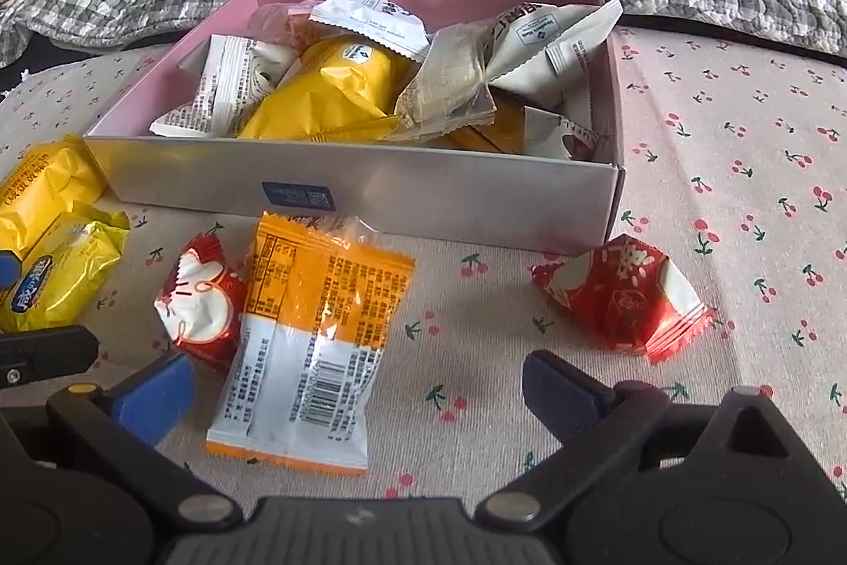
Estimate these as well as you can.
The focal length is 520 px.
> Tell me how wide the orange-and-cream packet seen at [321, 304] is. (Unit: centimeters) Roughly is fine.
Around 4 cm across.
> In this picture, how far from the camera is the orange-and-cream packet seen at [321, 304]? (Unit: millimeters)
Roughly 154 mm from the viewpoint.
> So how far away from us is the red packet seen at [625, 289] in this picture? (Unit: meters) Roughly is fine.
Its depth is about 0.14 m.
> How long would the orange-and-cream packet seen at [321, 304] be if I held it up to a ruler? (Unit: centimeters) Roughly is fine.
Around 7 cm, longest side.
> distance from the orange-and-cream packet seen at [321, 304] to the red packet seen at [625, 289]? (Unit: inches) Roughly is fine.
Looks like 4 in.
